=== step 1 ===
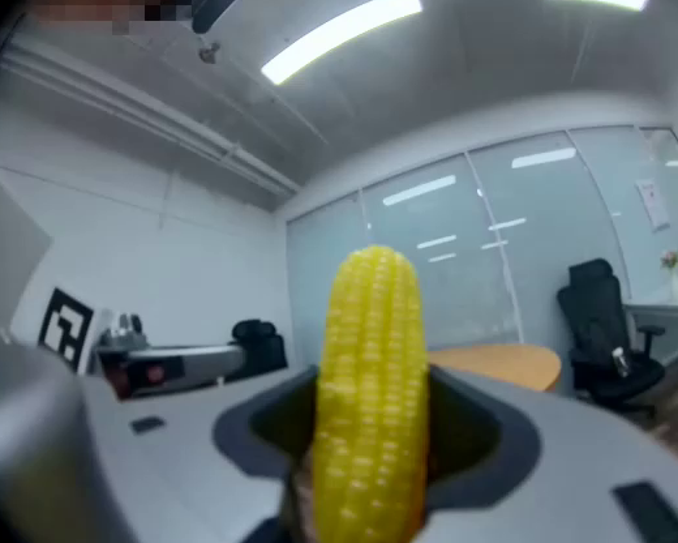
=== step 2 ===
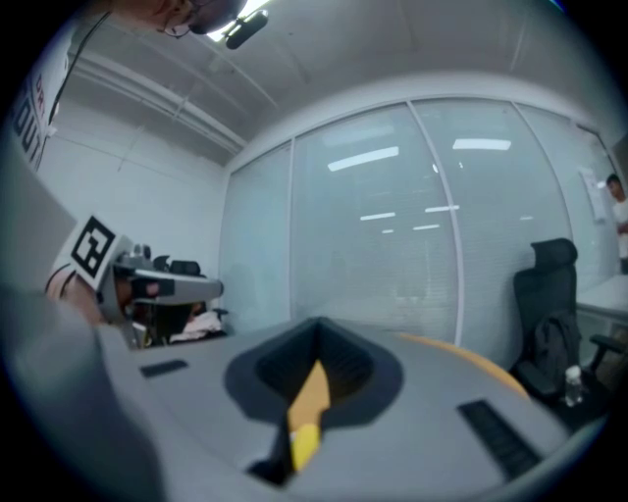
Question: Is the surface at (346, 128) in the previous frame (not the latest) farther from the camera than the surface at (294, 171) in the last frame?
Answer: yes

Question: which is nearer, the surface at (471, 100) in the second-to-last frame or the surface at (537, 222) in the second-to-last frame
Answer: surface at (537, 222) in the second-to-last frame

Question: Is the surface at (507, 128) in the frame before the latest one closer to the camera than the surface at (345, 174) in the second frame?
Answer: no

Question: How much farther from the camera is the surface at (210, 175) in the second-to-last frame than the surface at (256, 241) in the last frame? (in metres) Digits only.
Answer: 0.82

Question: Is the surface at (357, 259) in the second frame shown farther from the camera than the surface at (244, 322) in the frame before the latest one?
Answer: no

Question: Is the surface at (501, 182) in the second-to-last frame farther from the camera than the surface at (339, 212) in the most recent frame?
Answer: yes

